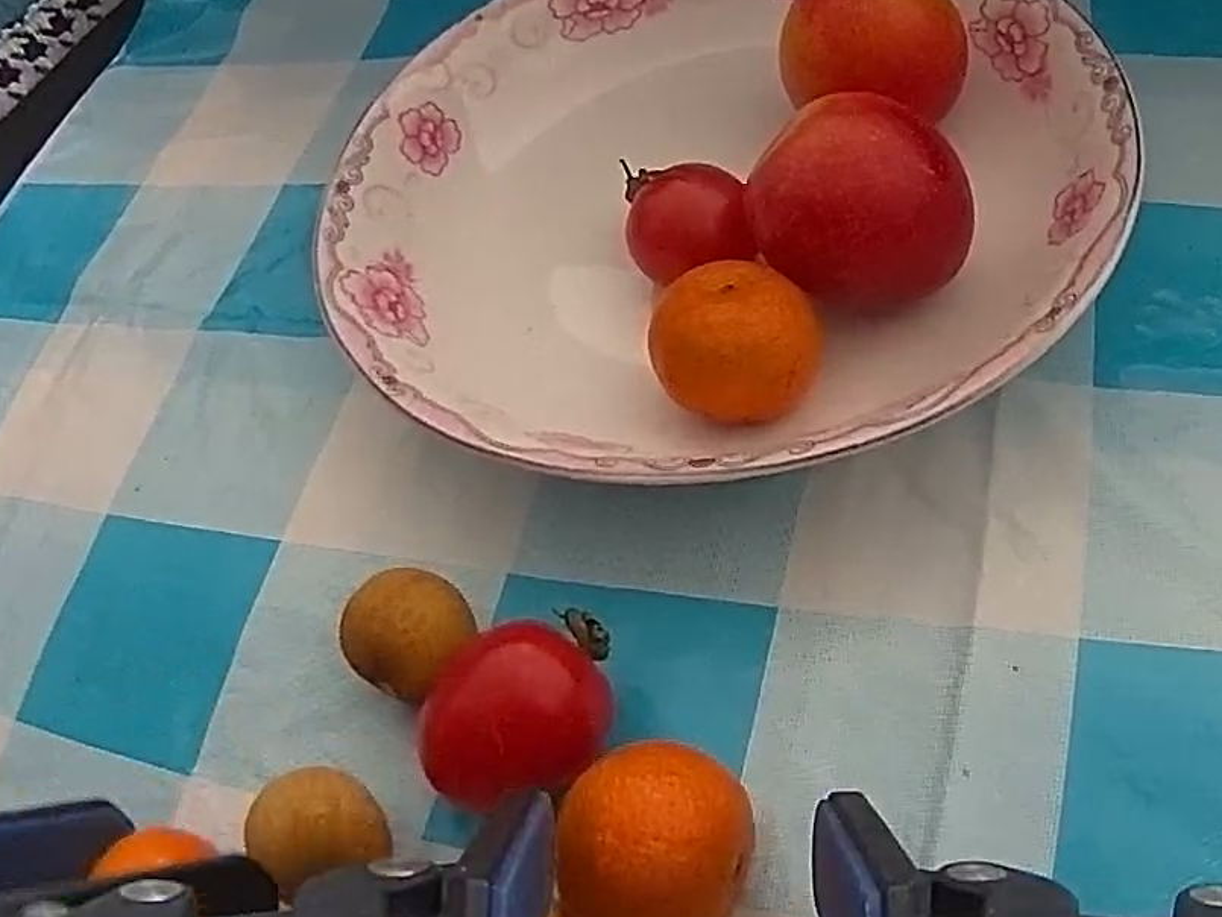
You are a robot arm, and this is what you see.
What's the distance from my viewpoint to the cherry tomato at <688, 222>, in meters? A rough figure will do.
0.23 meters
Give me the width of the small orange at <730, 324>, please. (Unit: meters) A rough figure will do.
0.03 meters
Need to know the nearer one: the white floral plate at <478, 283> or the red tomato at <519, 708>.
the red tomato
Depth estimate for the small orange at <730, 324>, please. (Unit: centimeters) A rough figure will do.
21 centimeters
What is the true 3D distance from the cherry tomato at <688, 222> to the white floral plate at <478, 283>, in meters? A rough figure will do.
0.06 meters
